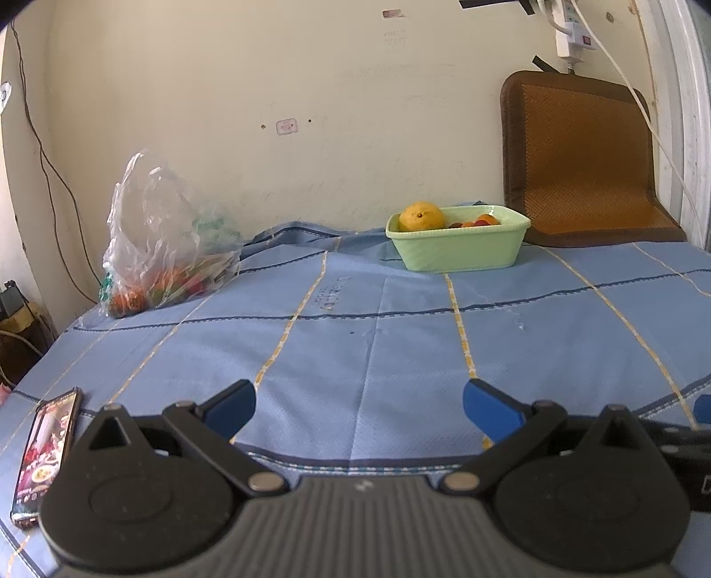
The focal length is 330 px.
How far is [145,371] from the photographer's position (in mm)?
272

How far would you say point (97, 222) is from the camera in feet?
1.706

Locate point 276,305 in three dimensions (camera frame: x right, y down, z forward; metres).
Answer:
(-0.098, 0.000, 0.361)

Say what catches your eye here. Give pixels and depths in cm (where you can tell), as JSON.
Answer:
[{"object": "brown woven mat", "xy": [582, 160], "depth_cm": 44.5}, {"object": "clear plastic bag", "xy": [165, 240]}, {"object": "orange", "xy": [421, 216], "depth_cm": 43.6}, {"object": "green dish", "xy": [458, 251], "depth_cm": 35.0}, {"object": "blue checked cloth", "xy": [400, 338], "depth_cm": 26.8}, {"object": "phone", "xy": [45, 449]}]

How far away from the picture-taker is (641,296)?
0.250m

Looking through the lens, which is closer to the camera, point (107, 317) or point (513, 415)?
point (513, 415)

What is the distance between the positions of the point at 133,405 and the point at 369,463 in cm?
21.2

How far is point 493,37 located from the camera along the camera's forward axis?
1.236 ft

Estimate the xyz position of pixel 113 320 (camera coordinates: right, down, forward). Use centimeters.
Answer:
(-38.5, 2.3, 40.2)

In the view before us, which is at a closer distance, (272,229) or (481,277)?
(481,277)

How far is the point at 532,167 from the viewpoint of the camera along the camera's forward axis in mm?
462

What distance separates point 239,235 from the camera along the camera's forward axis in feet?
1.666

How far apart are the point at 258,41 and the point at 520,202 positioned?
0.514 m

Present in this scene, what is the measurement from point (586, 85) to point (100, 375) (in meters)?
0.819

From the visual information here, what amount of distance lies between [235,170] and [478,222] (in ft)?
1.305

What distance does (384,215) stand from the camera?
53.7cm

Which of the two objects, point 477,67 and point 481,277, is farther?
point 477,67

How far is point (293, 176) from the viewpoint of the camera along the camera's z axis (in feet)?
1.659
